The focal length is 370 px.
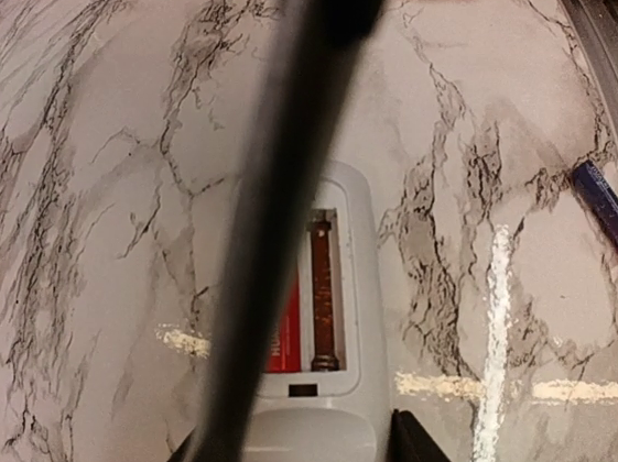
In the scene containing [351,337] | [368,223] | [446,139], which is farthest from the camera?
[446,139]

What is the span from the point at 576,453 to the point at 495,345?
0.163 ft

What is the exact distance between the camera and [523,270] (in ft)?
0.367

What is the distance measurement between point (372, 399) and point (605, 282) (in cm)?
9.7

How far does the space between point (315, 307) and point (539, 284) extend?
0.078 meters

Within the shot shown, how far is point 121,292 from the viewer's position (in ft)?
0.431

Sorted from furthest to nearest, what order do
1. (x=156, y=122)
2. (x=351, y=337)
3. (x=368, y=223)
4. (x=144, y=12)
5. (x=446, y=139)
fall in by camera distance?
(x=144, y=12) → (x=156, y=122) → (x=446, y=139) → (x=368, y=223) → (x=351, y=337)

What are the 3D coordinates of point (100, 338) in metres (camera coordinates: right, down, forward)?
(-0.081, 0.041, 0.125)

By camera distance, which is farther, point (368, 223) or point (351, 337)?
point (368, 223)

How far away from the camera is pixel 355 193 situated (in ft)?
0.361

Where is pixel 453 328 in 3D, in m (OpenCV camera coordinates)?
(0.046, 0.031, 0.109)

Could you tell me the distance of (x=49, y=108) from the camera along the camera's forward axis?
19.0cm

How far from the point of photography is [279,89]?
158 mm

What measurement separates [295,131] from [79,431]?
5.86 inches

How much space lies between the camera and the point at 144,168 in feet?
0.502

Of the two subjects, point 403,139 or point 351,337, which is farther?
point 403,139

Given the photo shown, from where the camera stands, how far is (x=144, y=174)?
0.498 feet

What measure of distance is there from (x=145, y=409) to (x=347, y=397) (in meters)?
0.077

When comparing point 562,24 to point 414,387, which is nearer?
point 414,387

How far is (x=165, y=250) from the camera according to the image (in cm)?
13.5

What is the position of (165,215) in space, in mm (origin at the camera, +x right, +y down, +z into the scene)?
(-57, -7, 142)

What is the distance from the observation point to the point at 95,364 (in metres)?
0.121

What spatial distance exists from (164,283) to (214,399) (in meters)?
0.047
